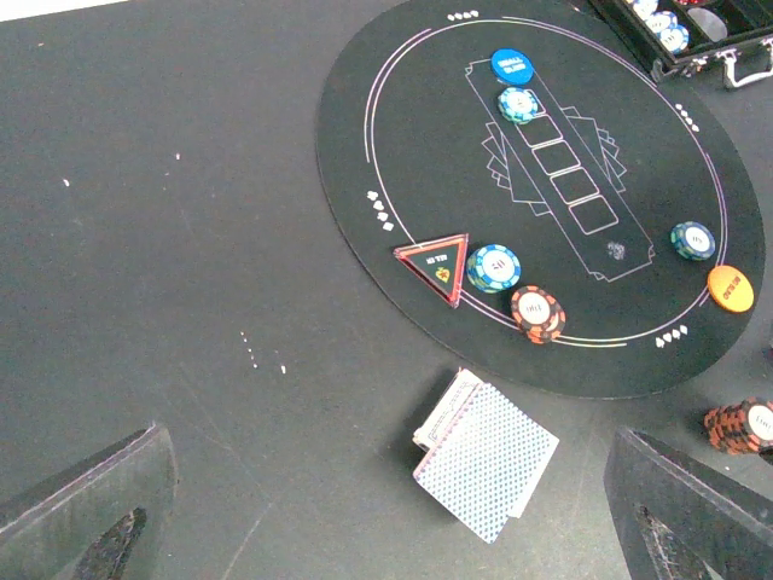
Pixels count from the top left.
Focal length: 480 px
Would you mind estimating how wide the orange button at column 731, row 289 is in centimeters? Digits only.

5.0

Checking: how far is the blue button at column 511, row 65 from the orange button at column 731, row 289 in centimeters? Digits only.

32.3

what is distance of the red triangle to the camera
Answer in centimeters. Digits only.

40.4

